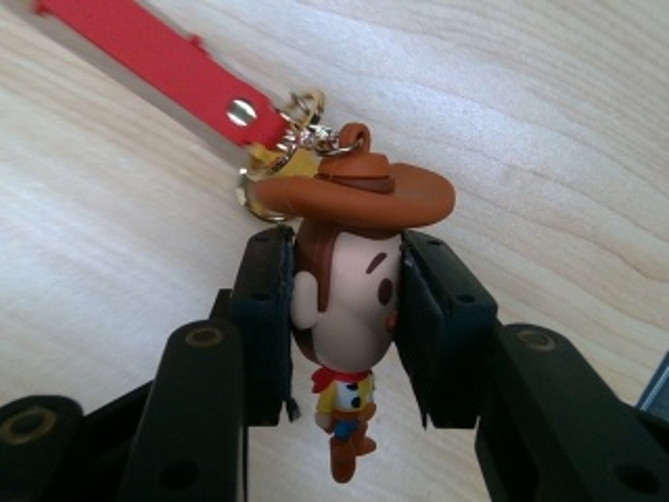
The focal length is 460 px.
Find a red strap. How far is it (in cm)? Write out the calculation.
Pixel: (168, 57)
Edges: (151, 82), (181, 37)
Span in pixels = sqrt((181 - 151)**2 + (82 - 37)**2) = 54 px
Physical span ~ 1.6 cm
Distance from the camera = focal length * physical span / span in pixels = 460 * 1.6 / 54 = 13.6 cm
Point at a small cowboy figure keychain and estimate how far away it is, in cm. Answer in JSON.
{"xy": [371, 197], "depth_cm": 8.6}
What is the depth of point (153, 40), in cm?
13.4
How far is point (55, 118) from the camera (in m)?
0.140
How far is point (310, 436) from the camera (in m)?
0.158
